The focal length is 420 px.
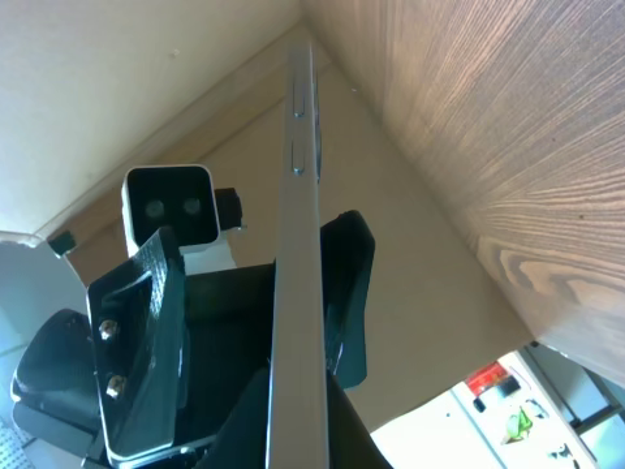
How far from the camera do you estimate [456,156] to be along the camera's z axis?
0.555 metres

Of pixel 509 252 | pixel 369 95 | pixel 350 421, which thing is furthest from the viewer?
pixel 369 95

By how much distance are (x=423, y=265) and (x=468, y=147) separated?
1.119 ft

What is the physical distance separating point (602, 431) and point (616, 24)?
7.257 feet

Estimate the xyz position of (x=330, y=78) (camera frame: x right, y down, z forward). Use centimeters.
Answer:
(3.5, -31.6, 85.7)

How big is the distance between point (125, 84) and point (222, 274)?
63.6 centimetres

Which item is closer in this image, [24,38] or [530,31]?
[530,31]

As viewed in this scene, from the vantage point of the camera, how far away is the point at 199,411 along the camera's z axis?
15.5cm

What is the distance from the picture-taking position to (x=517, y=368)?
1716 millimetres

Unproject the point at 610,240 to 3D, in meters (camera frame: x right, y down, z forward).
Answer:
(0.241, 0.005, 0.350)

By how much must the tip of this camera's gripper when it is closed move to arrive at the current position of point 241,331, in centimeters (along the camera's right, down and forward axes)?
(-2.6, 0.7, 8.3)

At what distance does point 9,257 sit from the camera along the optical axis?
239.6cm

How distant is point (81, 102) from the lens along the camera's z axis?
0.660 meters

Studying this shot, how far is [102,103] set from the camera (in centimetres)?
69.6

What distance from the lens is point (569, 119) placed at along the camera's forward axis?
296 mm

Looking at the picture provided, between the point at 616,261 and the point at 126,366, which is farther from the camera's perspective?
the point at 616,261

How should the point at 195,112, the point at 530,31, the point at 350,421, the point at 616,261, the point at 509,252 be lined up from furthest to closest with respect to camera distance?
1. the point at 195,112
2. the point at 509,252
3. the point at 616,261
4. the point at 530,31
5. the point at 350,421

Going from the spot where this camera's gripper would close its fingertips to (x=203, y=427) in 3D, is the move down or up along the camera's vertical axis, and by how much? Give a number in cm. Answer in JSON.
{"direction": "down", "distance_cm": 3.6}

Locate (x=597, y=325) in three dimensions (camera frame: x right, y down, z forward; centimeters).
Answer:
(32.5, 10.4, 49.3)

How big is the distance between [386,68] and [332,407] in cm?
57.2

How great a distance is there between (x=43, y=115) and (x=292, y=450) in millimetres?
735

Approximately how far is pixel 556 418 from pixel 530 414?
5.01 inches

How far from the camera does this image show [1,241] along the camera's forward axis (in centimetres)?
86.8

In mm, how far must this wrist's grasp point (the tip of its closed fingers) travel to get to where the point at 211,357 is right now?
84

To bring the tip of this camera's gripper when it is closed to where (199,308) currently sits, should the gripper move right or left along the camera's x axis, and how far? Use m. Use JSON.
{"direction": "left", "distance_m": 0.043}

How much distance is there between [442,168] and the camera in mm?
642

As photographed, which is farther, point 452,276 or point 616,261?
point 452,276
